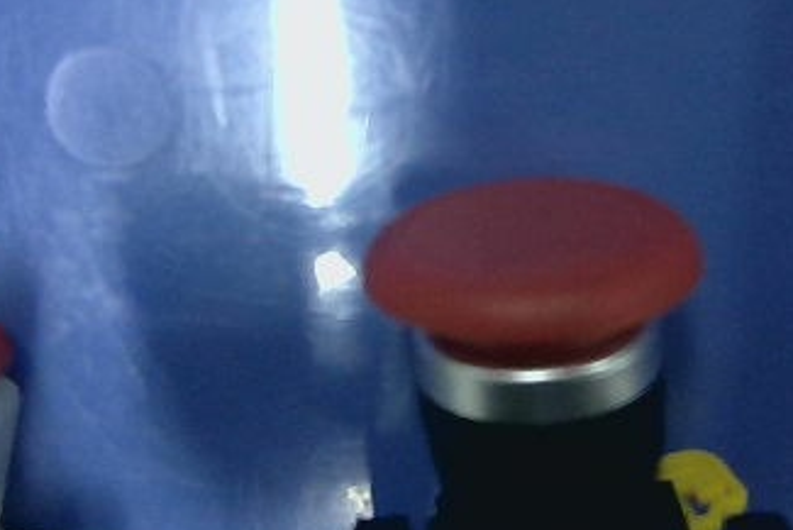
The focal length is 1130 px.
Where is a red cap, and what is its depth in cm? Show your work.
Position in the image: (518, 269)
Opposite edges: (367, 272), (701, 272)
Apparent size = 701 - 367 = 334 px
Real size: about 4.0 cm
Distance = focal length * real size / apparent size = 1130 * 4.0 / 334 = 13.5 cm
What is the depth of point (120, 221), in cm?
14.8
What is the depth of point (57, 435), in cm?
15.6
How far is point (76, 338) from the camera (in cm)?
15.2
